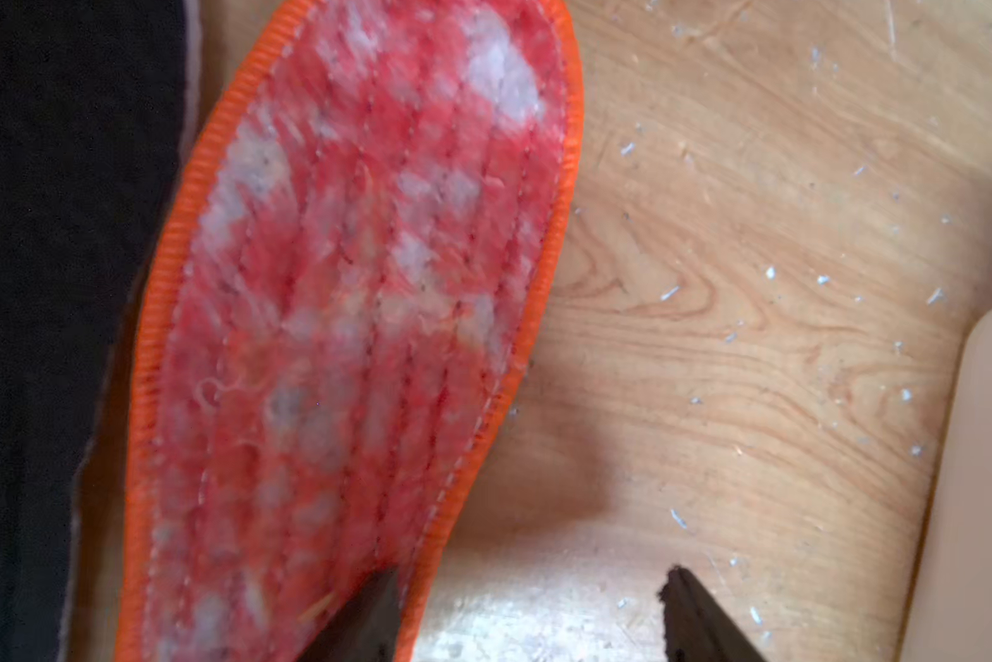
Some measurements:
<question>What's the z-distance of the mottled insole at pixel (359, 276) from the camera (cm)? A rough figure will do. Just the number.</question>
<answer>9</answer>
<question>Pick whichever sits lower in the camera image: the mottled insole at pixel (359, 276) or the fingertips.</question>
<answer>the fingertips</answer>
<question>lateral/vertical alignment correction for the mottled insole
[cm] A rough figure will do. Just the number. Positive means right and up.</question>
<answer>[-4, +6]</answer>
